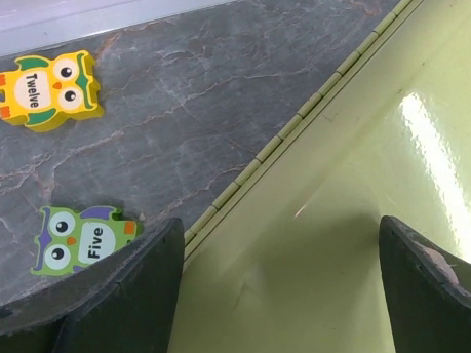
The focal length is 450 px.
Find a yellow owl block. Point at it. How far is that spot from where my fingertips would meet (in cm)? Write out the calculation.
Where the fingertips would meet: at (280, 228), depth ≈ 14.9 cm
Yellow owl block: at (47, 89), depth ≈ 32.6 cm
Ahead = object depth - fingertip depth = 32.6 - 14.9 = 17.7 cm
Right of the fingertips ≈ -17.4 cm
Down from the fingertips ≈ -8.0 cm
Straight-line distance = sqrt(ahead^2 + right^2 + down^2) = sqrt(17.7^2 + (-17.4)^2 + (-8.0)^2) = 26.1 cm
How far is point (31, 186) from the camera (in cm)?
33.2
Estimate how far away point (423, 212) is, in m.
0.154
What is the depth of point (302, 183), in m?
0.146
